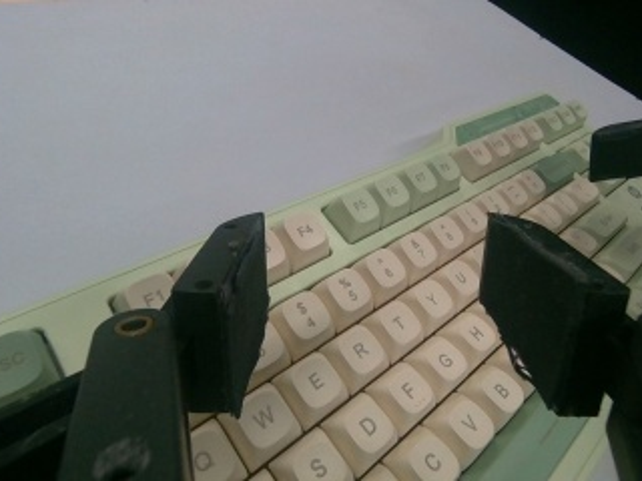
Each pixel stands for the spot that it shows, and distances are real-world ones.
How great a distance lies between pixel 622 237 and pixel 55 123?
0.286 metres

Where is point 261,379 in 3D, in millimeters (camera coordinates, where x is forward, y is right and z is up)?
(125, -17, -40)

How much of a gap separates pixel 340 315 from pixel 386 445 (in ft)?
0.134

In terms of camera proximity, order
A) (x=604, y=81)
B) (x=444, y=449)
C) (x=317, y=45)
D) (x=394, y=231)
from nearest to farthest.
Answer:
(x=444, y=449), (x=394, y=231), (x=317, y=45), (x=604, y=81)

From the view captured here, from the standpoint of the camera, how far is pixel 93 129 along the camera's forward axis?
0.700ft

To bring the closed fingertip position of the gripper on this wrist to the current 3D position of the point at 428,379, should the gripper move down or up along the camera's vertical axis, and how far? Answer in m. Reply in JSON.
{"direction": "down", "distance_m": 0.038}

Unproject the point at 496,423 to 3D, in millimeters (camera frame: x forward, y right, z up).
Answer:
(135, 55, -58)

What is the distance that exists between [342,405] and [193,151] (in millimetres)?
149

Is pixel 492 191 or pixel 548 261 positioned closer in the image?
pixel 548 261

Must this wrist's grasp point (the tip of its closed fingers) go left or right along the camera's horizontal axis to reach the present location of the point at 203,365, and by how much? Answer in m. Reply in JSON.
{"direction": "left", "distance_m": 0.032}

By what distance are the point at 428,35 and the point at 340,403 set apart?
1.221 feet

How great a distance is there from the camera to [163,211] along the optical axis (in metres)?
0.191

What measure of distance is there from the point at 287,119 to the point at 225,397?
0.210m

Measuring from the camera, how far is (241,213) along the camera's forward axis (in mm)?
204

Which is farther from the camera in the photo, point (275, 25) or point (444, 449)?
point (275, 25)

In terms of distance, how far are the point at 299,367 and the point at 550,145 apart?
21.6 cm

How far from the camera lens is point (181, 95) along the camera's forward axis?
0.248 m

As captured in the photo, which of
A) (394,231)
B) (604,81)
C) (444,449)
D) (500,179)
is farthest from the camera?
(604,81)

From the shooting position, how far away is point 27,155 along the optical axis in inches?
7.59

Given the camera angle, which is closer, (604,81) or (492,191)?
(492,191)

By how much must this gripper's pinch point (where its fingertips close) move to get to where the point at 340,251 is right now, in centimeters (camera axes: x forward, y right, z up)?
(5.2, -0.5, 0.2)

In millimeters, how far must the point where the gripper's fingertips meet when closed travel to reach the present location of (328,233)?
57

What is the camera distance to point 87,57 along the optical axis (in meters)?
0.250

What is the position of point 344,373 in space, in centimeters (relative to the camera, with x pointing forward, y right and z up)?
(13.2, 0.7, -4.1)

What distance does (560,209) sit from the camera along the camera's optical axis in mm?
213

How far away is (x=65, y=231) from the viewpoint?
0.173 m

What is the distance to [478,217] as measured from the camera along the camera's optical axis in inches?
7.43
